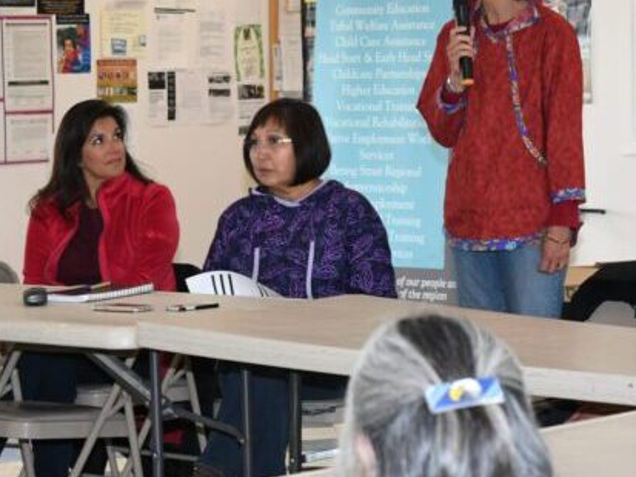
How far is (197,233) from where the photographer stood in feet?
33.0

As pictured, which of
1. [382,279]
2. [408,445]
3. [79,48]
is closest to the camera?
[408,445]

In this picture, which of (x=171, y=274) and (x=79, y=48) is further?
(x=79, y=48)

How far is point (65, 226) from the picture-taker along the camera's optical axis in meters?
5.69

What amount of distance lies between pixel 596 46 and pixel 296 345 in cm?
282

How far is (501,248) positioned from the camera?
539cm

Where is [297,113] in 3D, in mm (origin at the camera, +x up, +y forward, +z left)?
(356, 5271, 56)

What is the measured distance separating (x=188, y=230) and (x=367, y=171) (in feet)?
10.6

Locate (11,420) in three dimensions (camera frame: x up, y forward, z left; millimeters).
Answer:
(-474, 4853, 795)

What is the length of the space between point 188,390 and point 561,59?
1.43 m

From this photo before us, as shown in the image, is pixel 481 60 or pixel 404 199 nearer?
pixel 481 60

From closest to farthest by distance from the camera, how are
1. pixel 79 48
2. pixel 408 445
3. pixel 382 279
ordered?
pixel 408 445 → pixel 382 279 → pixel 79 48

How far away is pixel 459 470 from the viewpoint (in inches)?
65.7

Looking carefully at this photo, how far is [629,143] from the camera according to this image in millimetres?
6458

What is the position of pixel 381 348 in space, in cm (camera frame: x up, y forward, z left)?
(-10, 172, -6)

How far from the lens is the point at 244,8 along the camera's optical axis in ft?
33.1

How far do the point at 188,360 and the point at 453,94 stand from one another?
44.7 inches

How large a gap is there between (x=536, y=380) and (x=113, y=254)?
2.23m

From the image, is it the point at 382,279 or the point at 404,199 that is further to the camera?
the point at 404,199

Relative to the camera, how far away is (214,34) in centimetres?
996

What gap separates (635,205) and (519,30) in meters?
1.29

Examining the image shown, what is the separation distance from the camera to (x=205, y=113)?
999cm

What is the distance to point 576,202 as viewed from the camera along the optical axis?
5.31m
